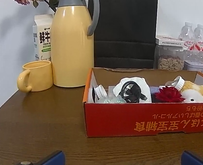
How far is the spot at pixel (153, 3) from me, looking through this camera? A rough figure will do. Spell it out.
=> twenty-four inches
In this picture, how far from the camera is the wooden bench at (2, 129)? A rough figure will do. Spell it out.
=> fourteen inches
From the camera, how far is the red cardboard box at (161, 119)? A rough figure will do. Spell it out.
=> twelve inches
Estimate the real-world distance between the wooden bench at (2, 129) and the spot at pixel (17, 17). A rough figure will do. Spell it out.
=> twenty-four inches
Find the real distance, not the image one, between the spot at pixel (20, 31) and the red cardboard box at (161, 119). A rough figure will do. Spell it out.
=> twenty-nine inches
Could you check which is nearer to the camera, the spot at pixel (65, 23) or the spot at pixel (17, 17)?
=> the spot at pixel (65, 23)
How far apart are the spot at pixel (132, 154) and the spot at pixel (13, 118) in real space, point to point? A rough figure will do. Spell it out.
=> twelve inches
